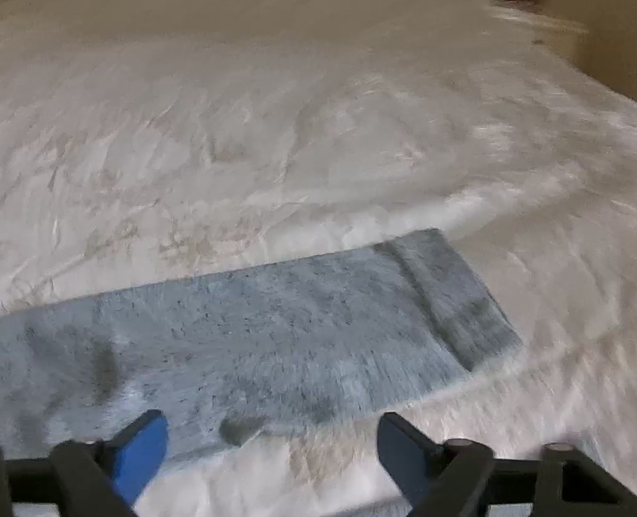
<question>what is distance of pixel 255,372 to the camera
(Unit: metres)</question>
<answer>0.26 metres</answer>
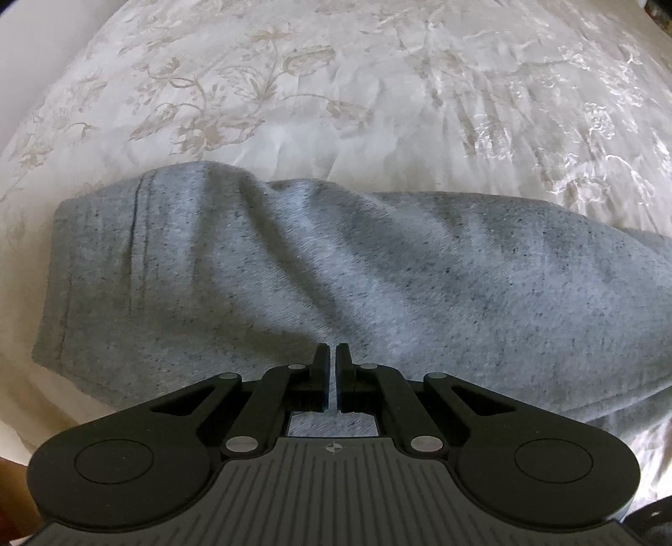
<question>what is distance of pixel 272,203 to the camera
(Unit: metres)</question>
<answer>0.17 metres</answer>
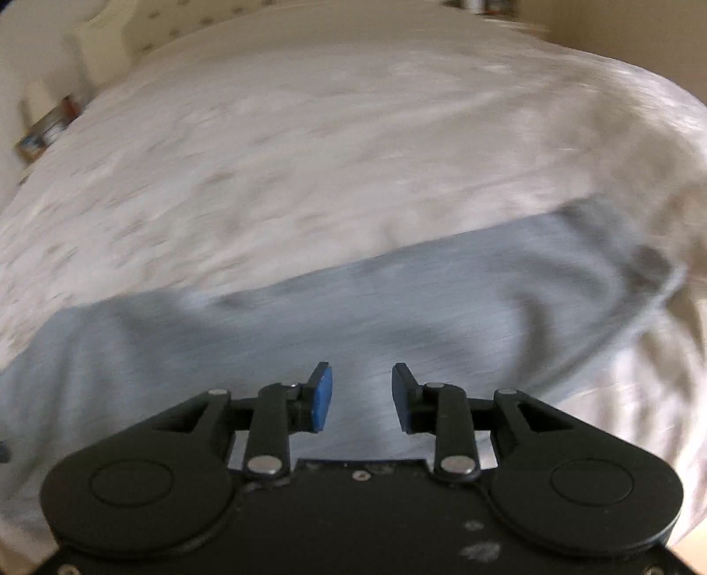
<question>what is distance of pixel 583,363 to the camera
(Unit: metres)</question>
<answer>0.19 metres</answer>
